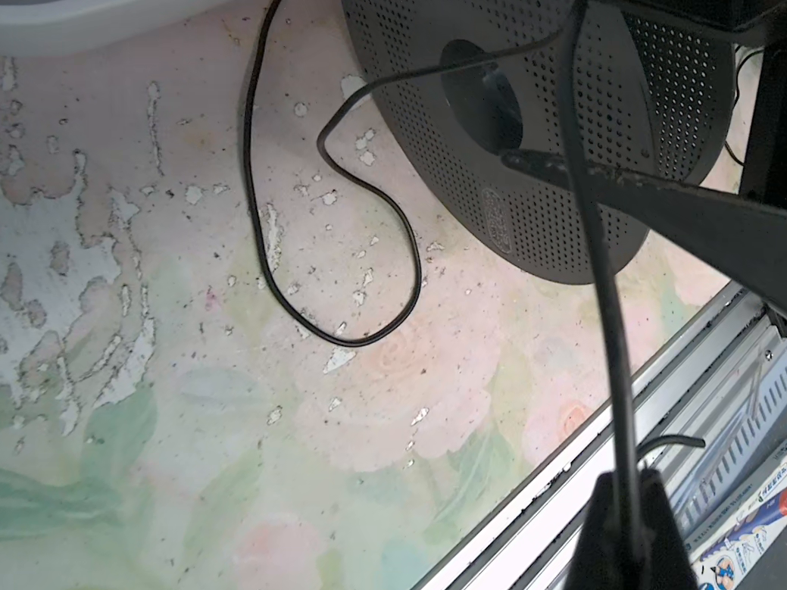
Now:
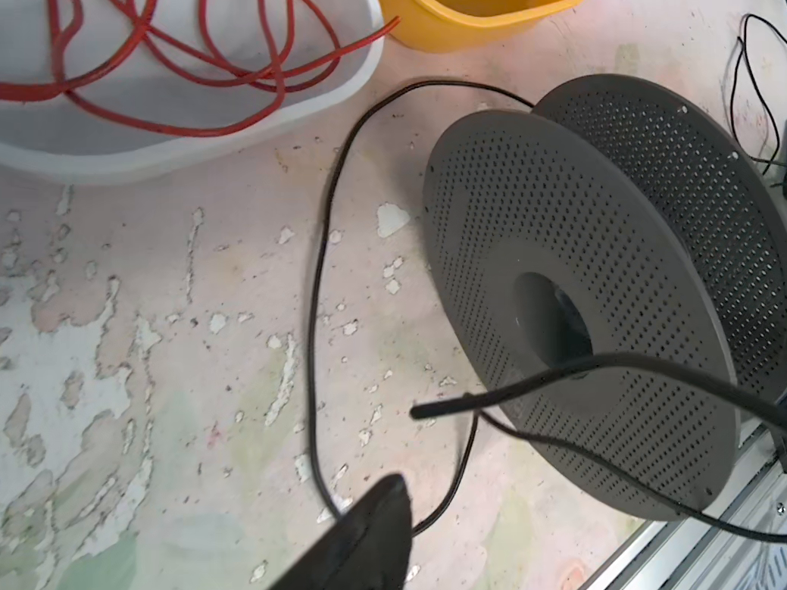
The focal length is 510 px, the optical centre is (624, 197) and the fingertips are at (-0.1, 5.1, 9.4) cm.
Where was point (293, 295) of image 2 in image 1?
[266, 166]
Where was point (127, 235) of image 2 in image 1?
[83, 110]
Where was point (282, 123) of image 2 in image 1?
out of view
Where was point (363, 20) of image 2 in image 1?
out of view
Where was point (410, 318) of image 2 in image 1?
[389, 188]
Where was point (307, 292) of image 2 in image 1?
[280, 164]
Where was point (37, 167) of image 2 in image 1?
out of view
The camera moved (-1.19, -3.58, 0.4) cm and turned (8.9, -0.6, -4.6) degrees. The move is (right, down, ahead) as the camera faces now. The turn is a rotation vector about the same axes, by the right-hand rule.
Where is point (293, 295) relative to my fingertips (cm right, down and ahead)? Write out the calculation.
In image 1: (266, 166)
Lens distortion: small, but non-square pixels can throw off triangulation
Depth by eye: about 26.8 cm
Right of the camera: about -17.4 cm
Down from the camera: about 4.7 cm
Offset = (right, down, depth) - fingertips = (-17.4, 4.7, 26.8) - (-0.1, 5.1, 9.4) = (-17.3, -0.4, 17.4) cm
Between the fingers? no
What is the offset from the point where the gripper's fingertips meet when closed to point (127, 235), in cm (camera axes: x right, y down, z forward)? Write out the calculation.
In image 1: (83, 110)
Lens distortion: small, but non-square pixels can throw off triangulation
Depth by eye: about 23.3 cm
Right of the camera: about -22.7 cm
Down from the camera: about 1.5 cm
Offset = (right, down, depth) - fingertips = (-22.7, 1.5, 23.3) - (-0.1, 5.1, 9.4) = (-22.6, -3.6, 13.9) cm
Between the fingers? no
